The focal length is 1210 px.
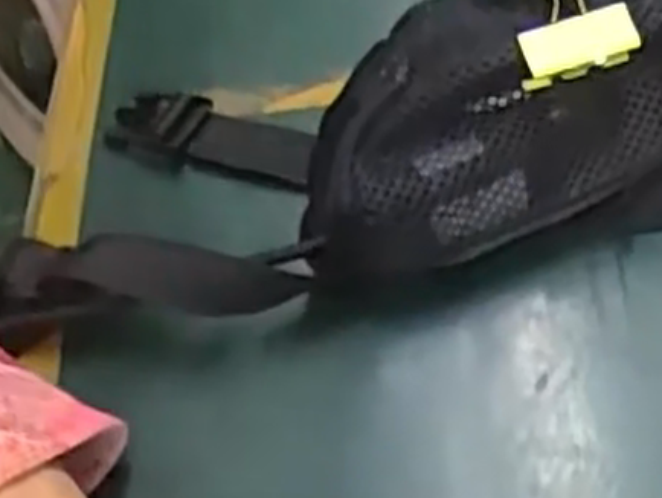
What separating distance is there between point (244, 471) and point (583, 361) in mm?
122

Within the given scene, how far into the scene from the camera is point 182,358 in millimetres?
455

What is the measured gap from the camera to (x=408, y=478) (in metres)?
0.410

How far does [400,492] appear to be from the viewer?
16.08 inches

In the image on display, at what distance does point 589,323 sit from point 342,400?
92 millimetres

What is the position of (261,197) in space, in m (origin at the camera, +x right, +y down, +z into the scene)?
(-0.028, -0.021, 0.499)

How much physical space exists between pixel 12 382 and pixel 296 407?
95 millimetres

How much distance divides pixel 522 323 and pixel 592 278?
0.031m

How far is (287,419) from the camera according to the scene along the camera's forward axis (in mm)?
435

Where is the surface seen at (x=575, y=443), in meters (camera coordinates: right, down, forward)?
(0.082, 0.065, 0.402)

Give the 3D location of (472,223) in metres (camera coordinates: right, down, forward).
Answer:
(0.050, -0.009, 0.428)

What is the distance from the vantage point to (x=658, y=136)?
42.7 cm

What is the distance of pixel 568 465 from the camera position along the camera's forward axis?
0.399 meters

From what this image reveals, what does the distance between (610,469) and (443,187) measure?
11.1cm

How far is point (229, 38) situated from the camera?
0.583 m

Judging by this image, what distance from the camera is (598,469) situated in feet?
1.300

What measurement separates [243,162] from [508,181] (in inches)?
4.65

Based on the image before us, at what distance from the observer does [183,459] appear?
0.435 m
